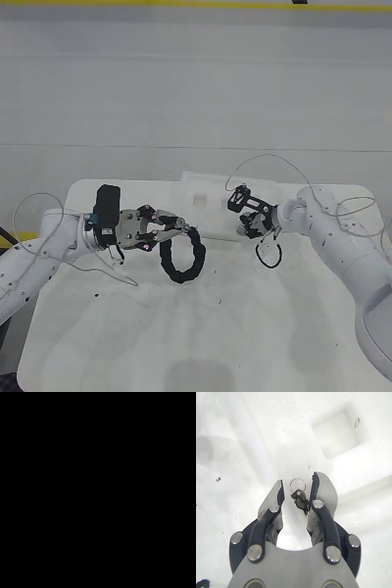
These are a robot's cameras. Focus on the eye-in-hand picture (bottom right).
How far does point [388, 400] lie from the point of view of this shot? Measure in cm.
roughly 10 cm

Who's closer to the camera, point [263, 487] or point [344, 448]?
point [344, 448]

how far apart point [230, 478] and point [367, 499]
Measure in cm.
roughly 21 cm

Which one is closer to the lens, point [367, 499] or point [303, 524], in this image?
point [367, 499]

Point [221, 538] closer than 14 cm to the lens? Return a boolean.
false

Compute the depth of point [230, 478] in camera coordinates. Measure in cm.
roughly 18 cm

